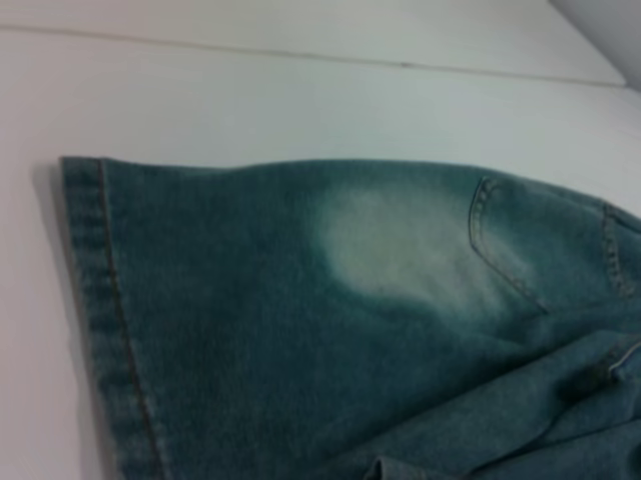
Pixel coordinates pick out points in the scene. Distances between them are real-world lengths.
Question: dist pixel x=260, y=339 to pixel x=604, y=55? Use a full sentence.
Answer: The straight-line distance between pixel x=260, y=339 and pixel x=604, y=55 is 80.0 cm.

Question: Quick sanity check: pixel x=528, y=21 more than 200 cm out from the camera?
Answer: no

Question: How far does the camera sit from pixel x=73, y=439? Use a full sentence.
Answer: Pixel x=73, y=439 lies at roughly 20.0 cm from the camera.

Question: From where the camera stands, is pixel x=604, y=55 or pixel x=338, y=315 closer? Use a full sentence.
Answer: In the comparison between pixel x=604, y=55 and pixel x=338, y=315, the closer to the camera is pixel x=338, y=315.

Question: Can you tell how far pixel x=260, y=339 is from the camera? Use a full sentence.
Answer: The distance between the lens and pixel x=260, y=339 is 25.4 cm.

